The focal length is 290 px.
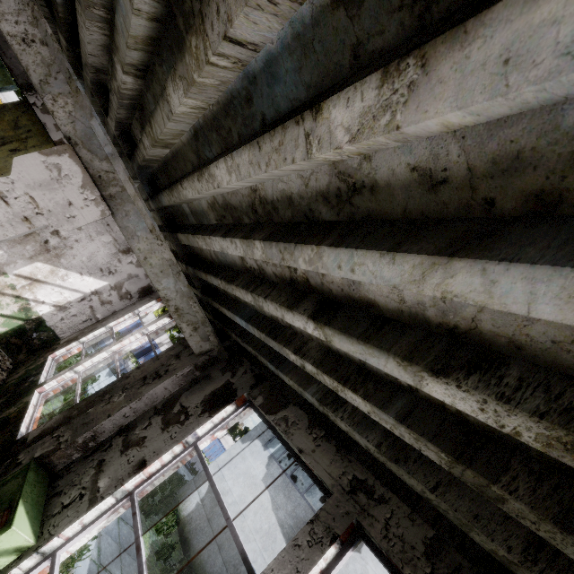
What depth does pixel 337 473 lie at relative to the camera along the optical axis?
2486 millimetres

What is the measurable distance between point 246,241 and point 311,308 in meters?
0.67

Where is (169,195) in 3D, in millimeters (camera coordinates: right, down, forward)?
(-1287, -1003, 3133)

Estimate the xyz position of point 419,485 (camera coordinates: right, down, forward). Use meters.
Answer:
(0.82, 1.23, 1.77)

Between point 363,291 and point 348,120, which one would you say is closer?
point 348,120

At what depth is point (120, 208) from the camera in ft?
11.9

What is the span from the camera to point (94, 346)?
17.2m

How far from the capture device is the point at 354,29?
896 mm

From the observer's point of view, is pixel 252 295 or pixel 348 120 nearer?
pixel 348 120

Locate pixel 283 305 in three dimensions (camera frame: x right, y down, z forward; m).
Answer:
(-0.02, 0.13, 2.09)

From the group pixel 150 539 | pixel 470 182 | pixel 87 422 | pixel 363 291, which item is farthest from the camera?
pixel 150 539

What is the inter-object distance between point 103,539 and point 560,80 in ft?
36.0

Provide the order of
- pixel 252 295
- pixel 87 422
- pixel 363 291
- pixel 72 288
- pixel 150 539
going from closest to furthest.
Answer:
1. pixel 363 291
2. pixel 252 295
3. pixel 87 422
4. pixel 72 288
5. pixel 150 539

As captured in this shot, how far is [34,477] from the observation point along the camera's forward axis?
3.34 metres

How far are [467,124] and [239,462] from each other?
55.2 ft

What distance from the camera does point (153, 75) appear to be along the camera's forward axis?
90.0 inches

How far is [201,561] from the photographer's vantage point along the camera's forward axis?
11.2m

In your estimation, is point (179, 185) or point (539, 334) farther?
point (179, 185)

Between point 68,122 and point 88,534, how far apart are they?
4.47 metres

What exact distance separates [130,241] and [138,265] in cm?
623

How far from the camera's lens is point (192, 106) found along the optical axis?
5.93ft

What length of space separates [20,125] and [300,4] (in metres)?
10.2

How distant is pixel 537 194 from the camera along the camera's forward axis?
740 mm
